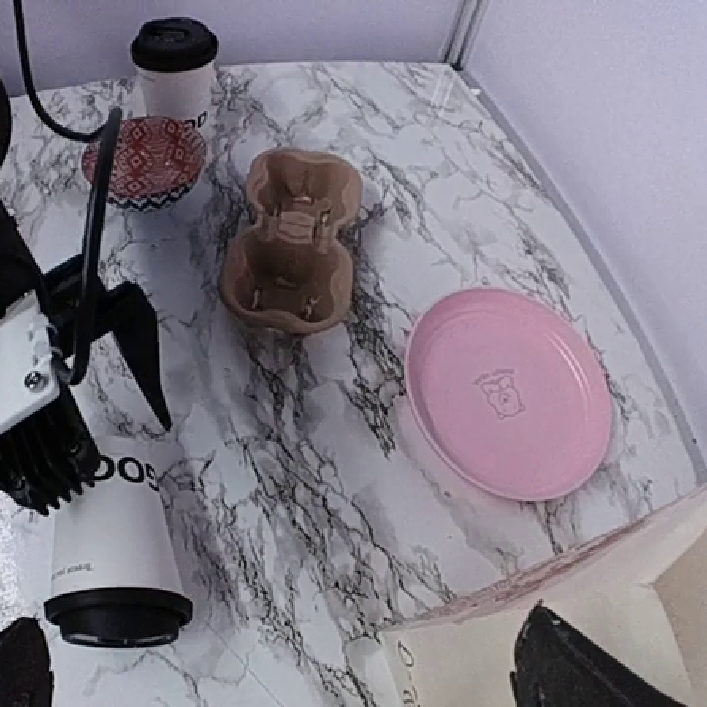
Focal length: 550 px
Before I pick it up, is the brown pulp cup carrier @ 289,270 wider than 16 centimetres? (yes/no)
No.
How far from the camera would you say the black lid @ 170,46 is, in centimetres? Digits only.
45.3
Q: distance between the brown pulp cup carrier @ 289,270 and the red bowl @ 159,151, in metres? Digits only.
0.194
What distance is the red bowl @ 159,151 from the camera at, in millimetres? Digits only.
516
